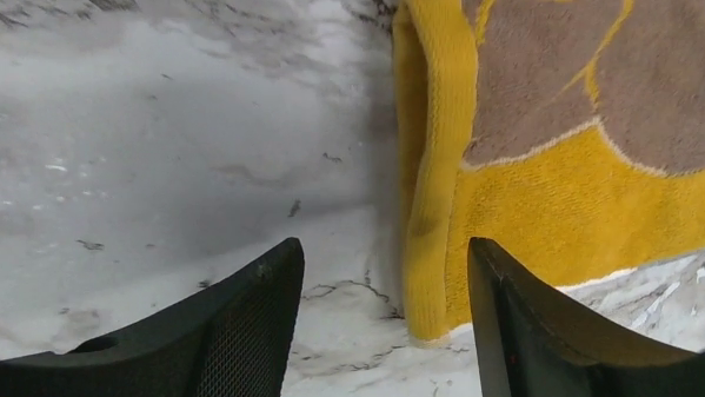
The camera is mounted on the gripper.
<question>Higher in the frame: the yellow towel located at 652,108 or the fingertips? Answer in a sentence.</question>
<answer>In the frame, the yellow towel located at 652,108 appears higher than the fingertips.</answer>
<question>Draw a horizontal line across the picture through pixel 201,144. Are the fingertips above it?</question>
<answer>No.</answer>
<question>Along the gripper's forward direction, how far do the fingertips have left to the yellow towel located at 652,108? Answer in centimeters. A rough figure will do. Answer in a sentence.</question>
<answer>Measured along the approach axis, the fingertips are short of the yellow towel located at 652,108 by 6 cm.</answer>
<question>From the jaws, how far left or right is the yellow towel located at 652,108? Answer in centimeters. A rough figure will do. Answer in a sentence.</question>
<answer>Lining my fingers up with the yellow towel located at 652,108 takes a sideways move of 10 cm right.</answer>
